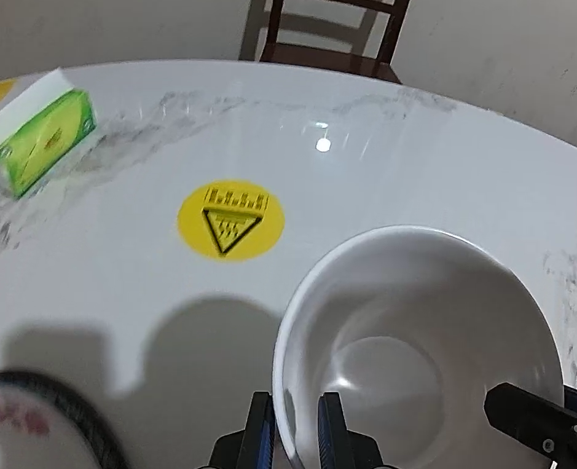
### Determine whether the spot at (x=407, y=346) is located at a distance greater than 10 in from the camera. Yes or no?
No.

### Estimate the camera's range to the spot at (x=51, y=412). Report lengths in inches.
About 7.3 in.

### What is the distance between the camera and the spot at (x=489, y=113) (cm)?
About 59.3 cm.

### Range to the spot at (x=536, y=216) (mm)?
About 434 mm.

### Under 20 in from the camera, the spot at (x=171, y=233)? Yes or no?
Yes.

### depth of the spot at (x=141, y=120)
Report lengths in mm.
About 429 mm.

